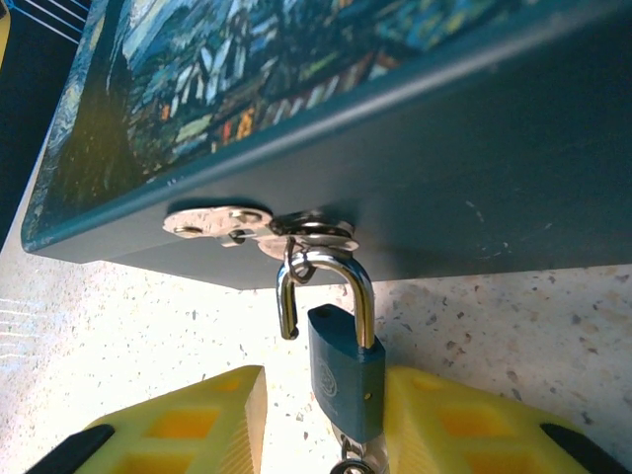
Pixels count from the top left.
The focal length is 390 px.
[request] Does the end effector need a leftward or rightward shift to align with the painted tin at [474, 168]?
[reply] The painted tin at [474, 168]? right.
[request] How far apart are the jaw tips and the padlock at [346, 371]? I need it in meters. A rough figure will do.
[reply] Distance is 0.01 m.
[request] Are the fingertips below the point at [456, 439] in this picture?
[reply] No.
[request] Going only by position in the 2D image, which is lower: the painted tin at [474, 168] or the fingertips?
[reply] The fingertips are lower in the 2D image.
